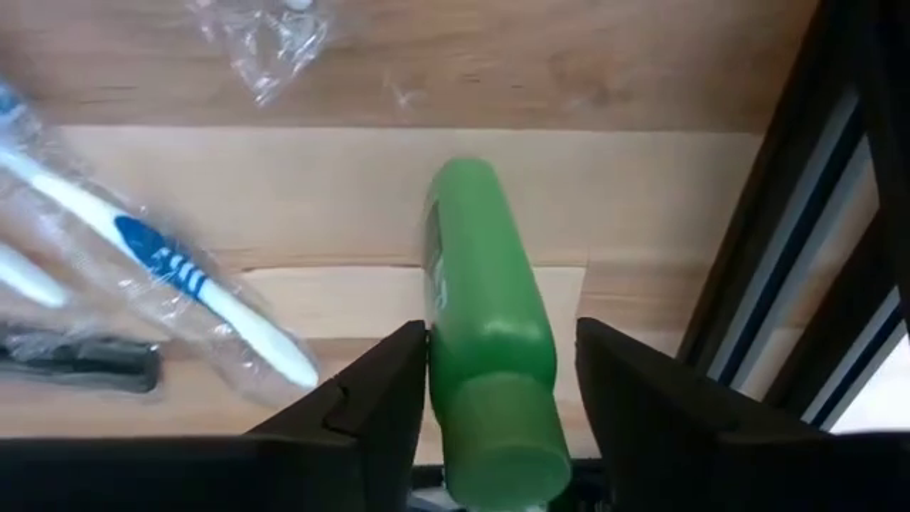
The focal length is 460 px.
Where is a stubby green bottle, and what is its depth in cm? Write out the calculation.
Location: (484, 327)
Edge pixels: (430, 343), (550, 328)
Span in the image = √((550 − 430)² + (343 − 328)²) = 121 px
Physical span ≈ 2.4 cm
Distance = focal length × physical span / span in the image = 460 × 2.4 / 121 = 9.1 cm
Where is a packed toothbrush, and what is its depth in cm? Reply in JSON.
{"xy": [186, 270], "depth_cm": 15.4}
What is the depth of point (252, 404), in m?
0.215
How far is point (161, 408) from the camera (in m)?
0.213
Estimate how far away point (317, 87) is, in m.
0.132
